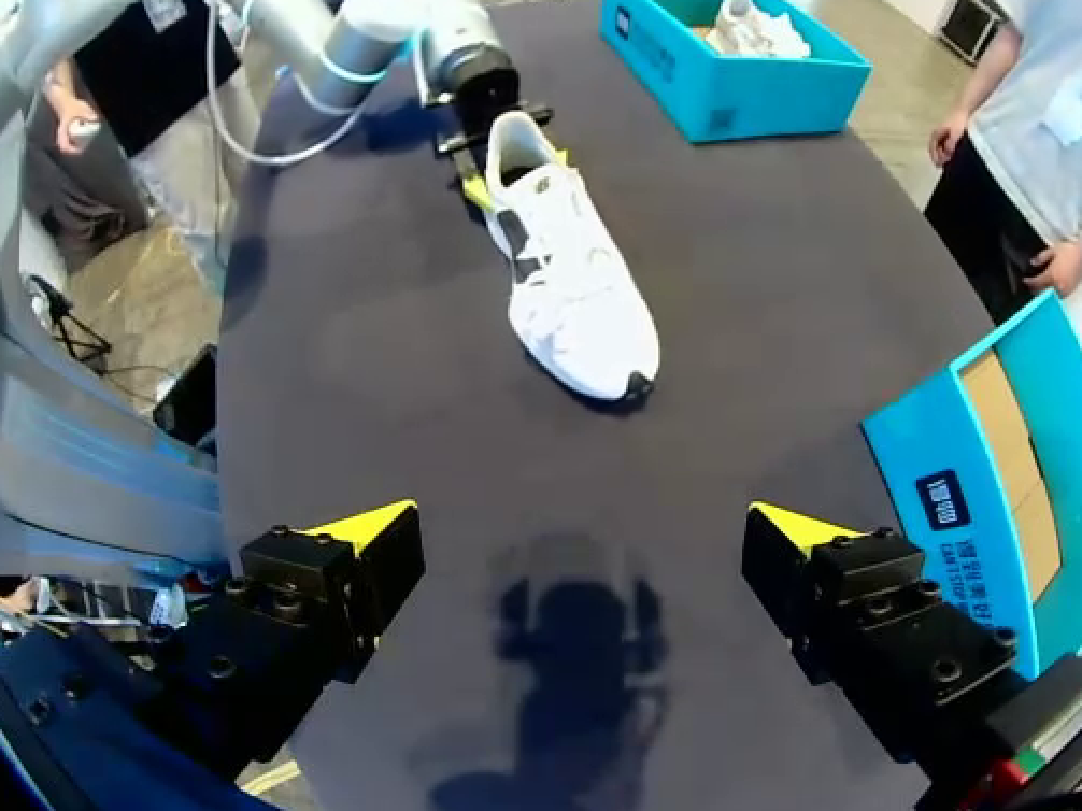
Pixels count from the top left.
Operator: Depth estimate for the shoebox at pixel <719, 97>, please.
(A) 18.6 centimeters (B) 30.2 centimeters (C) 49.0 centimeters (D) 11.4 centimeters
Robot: (C) 49.0 centimeters
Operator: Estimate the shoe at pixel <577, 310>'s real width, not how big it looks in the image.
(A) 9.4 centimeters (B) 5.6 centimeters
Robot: (A) 9.4 centimeters
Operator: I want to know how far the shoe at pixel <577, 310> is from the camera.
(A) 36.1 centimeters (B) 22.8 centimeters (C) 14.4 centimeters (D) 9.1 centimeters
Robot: (A) 36.1 centimeters
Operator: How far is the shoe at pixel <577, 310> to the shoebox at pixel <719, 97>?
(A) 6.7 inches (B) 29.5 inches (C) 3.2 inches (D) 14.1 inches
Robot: (D) 14.1 inches
